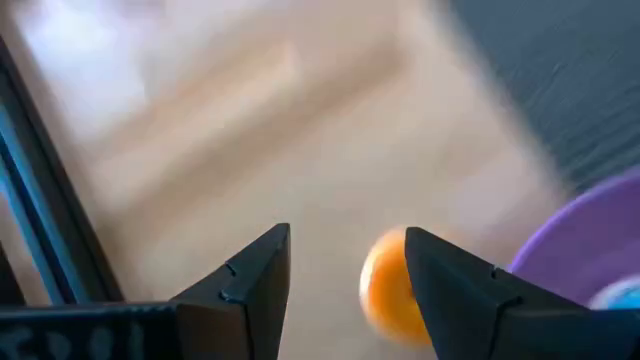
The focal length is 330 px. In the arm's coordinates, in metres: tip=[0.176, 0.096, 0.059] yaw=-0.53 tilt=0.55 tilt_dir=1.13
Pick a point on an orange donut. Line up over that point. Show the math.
Orange donut: pixel (379, 285)
Where the gripper would land: (348, 242)
Gap right in the image ≈ 0.017 m
Gap up in the image ≈ -0.023 m
Image right, in the arm's axes = (cos(yaw), sin(yaw)) = (cos(-0.53), sin(-0.53)) = (0.863, -0.506)
Image up, in the arm's axes = (-sin(yaw), cos(yaw)) = (0.506, 0.863)
Move = gap right × image right + gap up × image up = 0.017 × (0.863, -0.506) + (-0.023) × (0.506, 0.863) = (0.003, -0.028) m
Target = tip + move = (0.176, 0.096) + (0.003, -0.028) = (0.179, 0.068) m
Length of the move = √(0.003² + (-0.028)²) = 0.028 m
Already lined up (within 0.02 m)? 0.028 ≥ 0.02, so no
